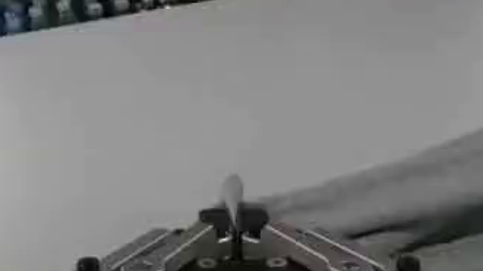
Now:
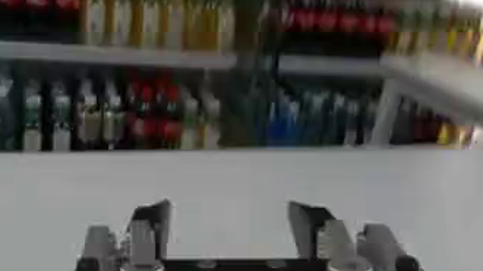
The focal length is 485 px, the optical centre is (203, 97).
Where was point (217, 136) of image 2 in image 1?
hidden
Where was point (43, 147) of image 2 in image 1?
hidden
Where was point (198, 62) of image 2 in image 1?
out of view
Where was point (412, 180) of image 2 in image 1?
out of view
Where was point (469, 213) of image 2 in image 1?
out of view
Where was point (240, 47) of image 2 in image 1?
out of view
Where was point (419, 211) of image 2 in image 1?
out of view
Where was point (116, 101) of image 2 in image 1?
out of view
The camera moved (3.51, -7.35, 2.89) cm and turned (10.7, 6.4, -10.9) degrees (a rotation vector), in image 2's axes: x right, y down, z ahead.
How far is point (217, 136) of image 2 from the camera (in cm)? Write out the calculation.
Same point in image 1: hidden, so can't triangulate
Depth ~ 145.3 cm
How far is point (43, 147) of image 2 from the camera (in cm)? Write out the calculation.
Same point in image 1: hidden, so can't triangulate
Depth ~ 131.3 cm
